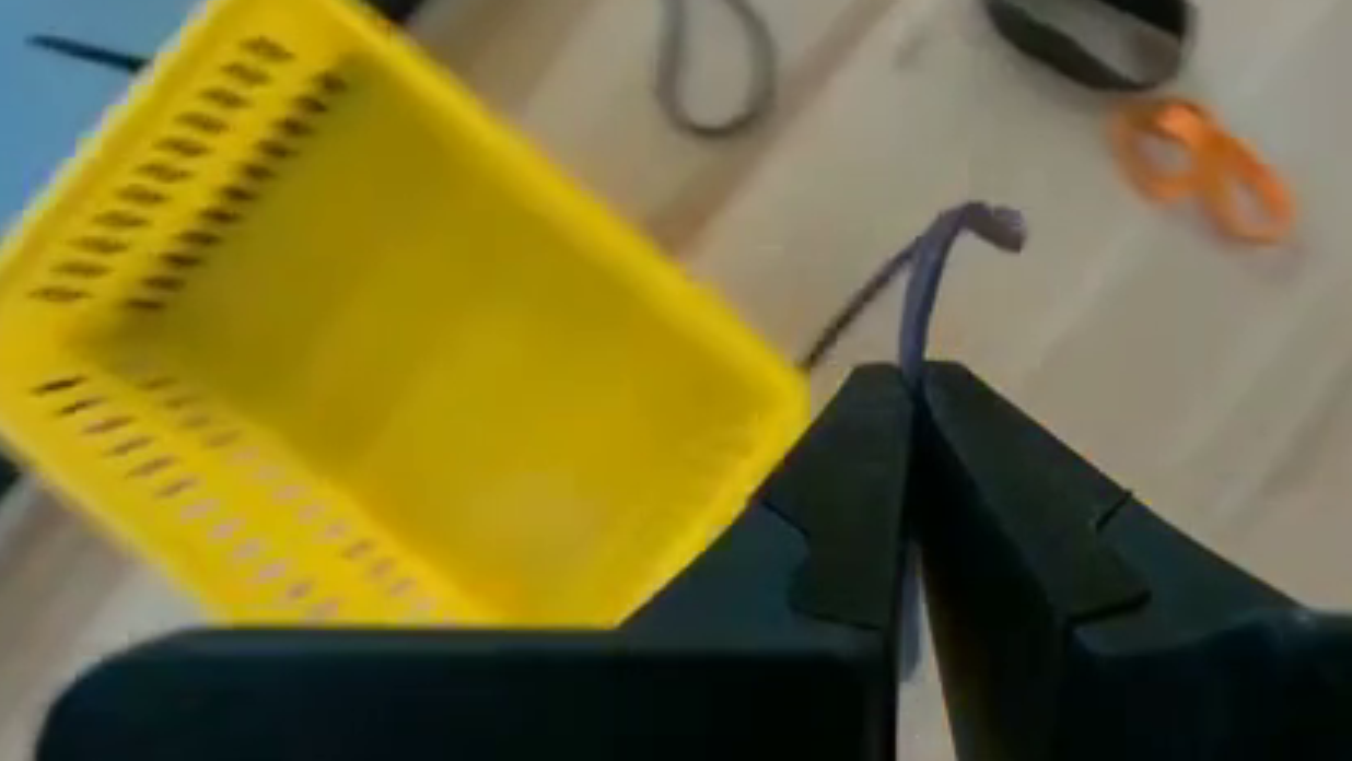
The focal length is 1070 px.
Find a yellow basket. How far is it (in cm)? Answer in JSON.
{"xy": [339, 355], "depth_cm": 27.0}
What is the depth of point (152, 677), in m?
0.035
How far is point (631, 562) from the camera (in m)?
0.261
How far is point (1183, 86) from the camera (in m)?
0.277
